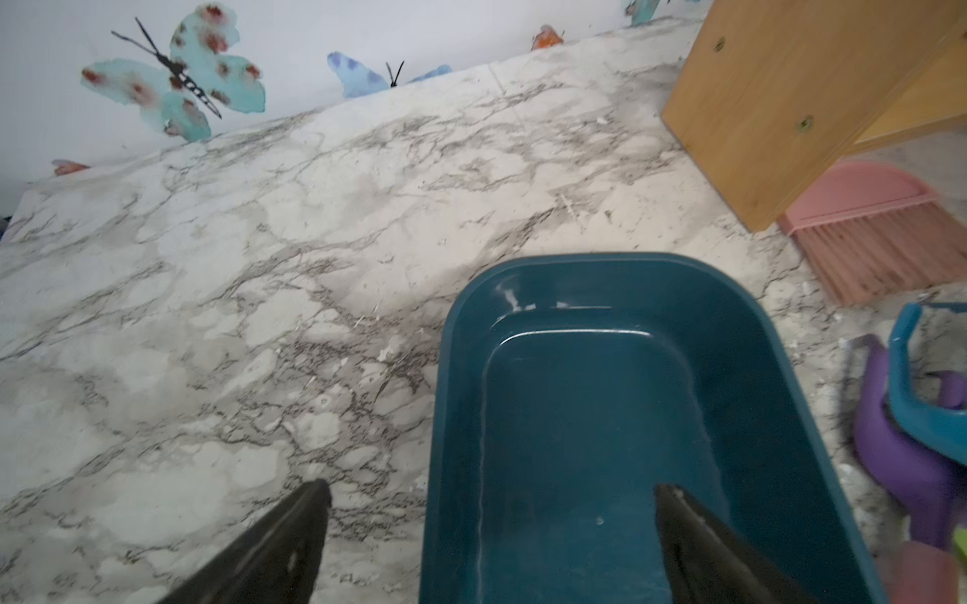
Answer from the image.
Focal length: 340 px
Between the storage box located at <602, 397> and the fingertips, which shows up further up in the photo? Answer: the storage box located at <602, 397>
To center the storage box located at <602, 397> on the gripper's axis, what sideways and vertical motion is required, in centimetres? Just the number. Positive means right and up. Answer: (7.2, -5.6)
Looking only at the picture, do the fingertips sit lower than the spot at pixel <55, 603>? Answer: no
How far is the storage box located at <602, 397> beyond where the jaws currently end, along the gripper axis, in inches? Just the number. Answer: 4.1
